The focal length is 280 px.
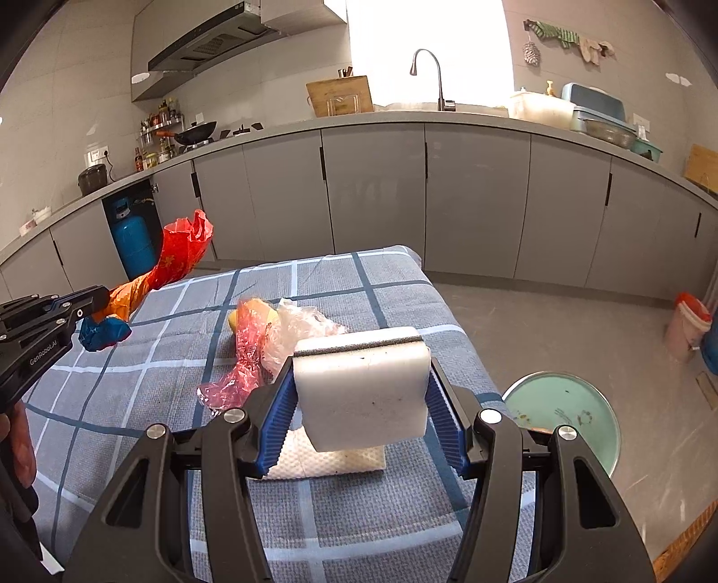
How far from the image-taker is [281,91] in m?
1.40

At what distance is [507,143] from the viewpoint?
83.2cm

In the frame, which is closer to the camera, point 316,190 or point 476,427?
point 476,427

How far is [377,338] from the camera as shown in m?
0.12

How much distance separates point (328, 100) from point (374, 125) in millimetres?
598

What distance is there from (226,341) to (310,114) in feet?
5.44

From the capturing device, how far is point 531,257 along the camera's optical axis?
3.440 feet

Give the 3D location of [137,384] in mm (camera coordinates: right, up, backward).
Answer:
(-277, -111, -249)

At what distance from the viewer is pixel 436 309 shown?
1.122 ft

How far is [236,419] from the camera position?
0.235ft

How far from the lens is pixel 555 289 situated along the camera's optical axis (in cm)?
109.2

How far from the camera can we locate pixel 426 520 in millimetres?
138

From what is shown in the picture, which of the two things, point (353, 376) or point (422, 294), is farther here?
point (422, 294)

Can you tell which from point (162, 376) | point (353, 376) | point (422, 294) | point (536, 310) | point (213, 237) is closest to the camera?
point (353, 376)

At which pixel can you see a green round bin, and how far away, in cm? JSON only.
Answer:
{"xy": [565, 417], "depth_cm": 34.4}

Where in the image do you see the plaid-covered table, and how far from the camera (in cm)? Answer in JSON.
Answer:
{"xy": [340, 278], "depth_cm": 41.9}

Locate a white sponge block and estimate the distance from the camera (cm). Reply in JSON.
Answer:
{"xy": [363, 381], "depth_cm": 10.4}

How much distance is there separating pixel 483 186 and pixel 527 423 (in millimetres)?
887

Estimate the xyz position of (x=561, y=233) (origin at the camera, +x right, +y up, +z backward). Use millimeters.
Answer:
(869, 264, -943)

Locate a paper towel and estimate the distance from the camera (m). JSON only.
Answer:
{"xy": [332, 462], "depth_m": 0.175}

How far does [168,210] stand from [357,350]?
195.6cm
